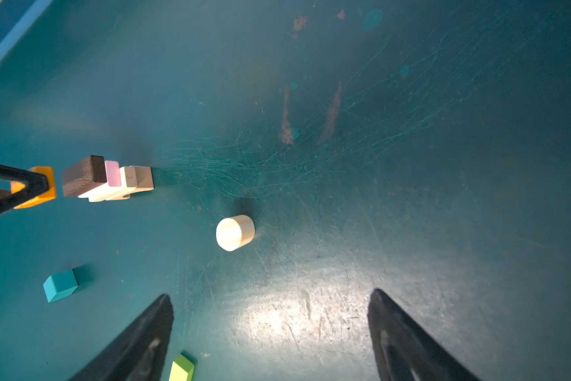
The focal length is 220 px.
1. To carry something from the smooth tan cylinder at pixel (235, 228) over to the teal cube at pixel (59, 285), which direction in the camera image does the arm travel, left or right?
left
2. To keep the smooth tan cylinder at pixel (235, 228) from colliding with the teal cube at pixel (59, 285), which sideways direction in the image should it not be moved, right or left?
left
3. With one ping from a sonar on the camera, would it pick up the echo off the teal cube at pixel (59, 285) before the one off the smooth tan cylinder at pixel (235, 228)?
no
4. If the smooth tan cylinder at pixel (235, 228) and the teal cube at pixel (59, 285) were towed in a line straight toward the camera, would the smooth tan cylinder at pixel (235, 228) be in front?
yes
